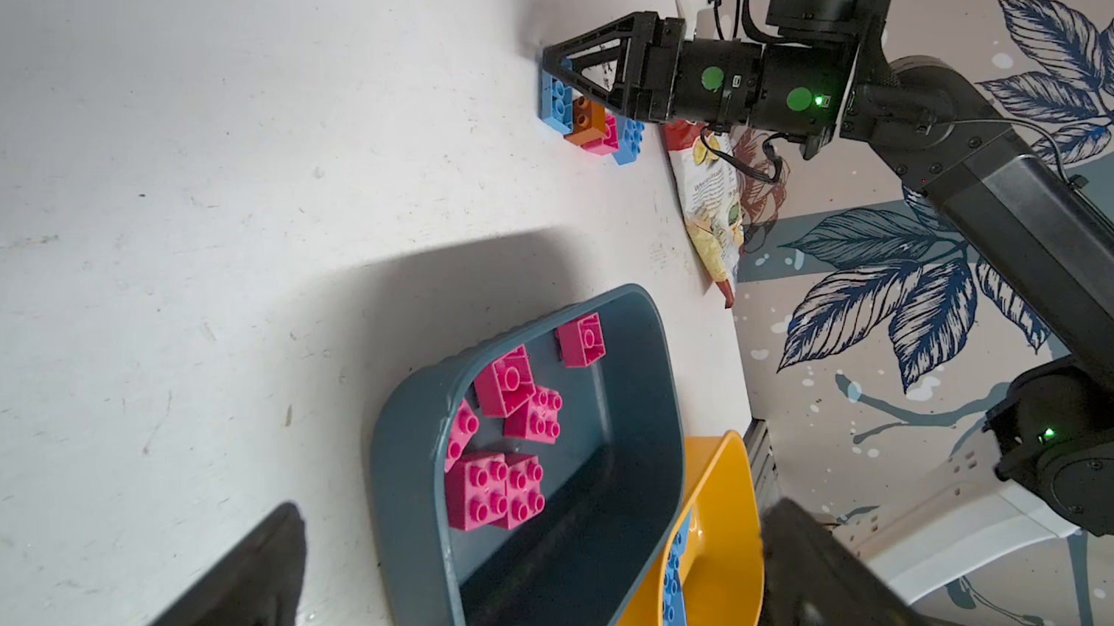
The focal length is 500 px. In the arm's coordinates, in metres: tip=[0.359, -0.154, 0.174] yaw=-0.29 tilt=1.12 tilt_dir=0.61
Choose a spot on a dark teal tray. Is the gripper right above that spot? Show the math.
Dark teal tray: pixel (509, 605)
Going straight down, the gripper lands at: (192, 473)
Error right in the picture: about 0.177 m
Error up in the picture: about -0.081 m
Picture right, in the arm's axes = (cos(yaw), sin(yaw)) = (cos(-0.29), sin(-0.29)) = (0.958, -0.286)
Picture up, in the arm's axes = (-sin(yaw), cos(yaw)) = (0.286, 0.958)
Move = error right * picture right + error up * picture up = 0.177 * (0.958, -0.286) + (-0.081) * (0.286, 0.958) = (0.146, -0.128) m
New position = tip + move = (0.359, -0.154) + (0.146, -0.128) = (0.505, -0.282) m
Distance to move = sqrt(0.146^2 + (-0.128)^2) = 0.194 m
Lined up (within 0.02 m)? 0.194 >= 0.02, so no
